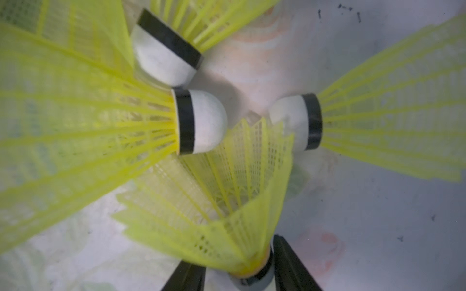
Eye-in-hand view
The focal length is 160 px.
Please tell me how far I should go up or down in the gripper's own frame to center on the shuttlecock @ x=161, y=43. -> You'd move 94 millimetres up.
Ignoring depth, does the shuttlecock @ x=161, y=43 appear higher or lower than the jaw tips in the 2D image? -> In the 2D image, the shuttlecock @ x=161, y=43 appears higher than the jaw tips.
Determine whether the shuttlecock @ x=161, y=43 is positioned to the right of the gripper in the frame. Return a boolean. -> False
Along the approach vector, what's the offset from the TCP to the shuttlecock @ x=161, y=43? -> Something like 12 millimetres.
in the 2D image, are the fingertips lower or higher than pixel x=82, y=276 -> The fingertips are higher in the 2D image.
